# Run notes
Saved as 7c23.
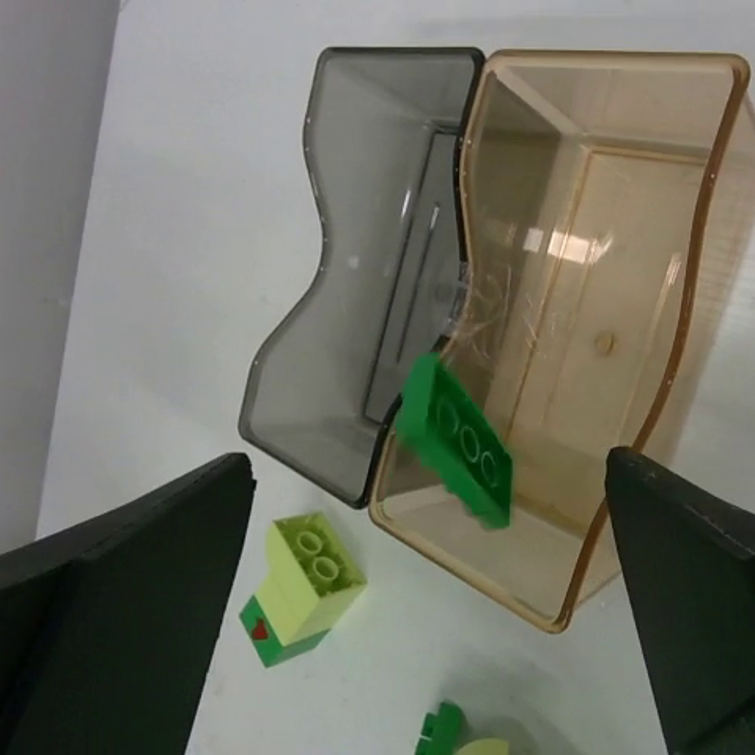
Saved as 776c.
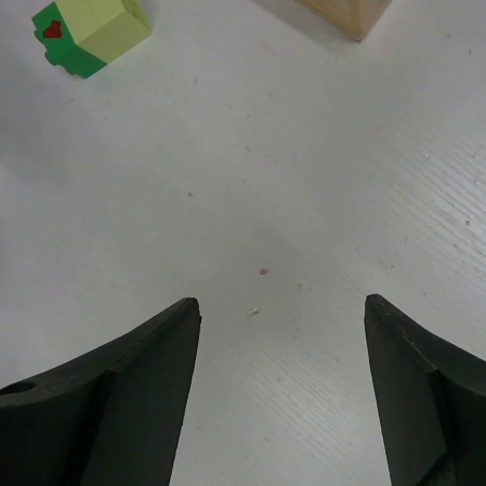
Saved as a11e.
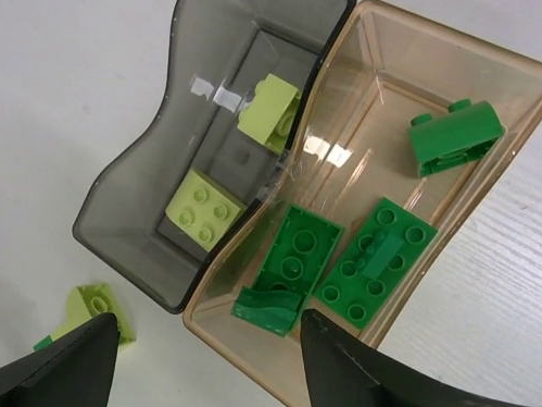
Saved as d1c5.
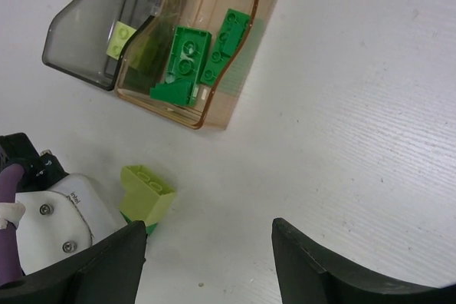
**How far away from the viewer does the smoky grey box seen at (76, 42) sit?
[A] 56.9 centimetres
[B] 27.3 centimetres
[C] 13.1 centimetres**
B

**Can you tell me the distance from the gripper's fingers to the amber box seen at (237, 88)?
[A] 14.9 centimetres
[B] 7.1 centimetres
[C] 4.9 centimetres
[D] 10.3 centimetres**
A

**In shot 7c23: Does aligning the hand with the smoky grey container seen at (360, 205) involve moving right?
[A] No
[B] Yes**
A

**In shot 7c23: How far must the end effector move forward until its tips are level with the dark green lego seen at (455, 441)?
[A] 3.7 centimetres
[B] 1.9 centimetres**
A

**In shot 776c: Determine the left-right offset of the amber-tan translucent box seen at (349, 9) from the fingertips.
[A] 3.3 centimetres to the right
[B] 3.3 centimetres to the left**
A

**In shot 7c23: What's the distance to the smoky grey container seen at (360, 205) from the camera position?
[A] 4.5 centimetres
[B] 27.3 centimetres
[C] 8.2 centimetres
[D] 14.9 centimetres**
B

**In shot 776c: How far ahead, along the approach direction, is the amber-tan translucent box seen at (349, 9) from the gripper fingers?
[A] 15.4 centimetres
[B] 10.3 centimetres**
A

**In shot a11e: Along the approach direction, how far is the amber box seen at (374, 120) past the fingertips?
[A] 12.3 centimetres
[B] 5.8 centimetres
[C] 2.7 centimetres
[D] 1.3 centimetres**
A

